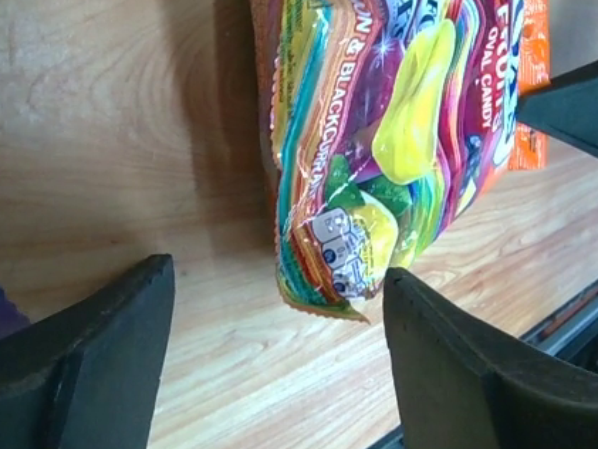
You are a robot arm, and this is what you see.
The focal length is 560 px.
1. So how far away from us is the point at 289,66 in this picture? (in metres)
0.128
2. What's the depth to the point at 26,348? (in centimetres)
8.3
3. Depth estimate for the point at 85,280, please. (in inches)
5.4
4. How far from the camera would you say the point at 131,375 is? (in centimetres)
11.0
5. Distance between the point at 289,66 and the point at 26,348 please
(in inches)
3.2
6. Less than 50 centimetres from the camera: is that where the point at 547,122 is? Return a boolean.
True
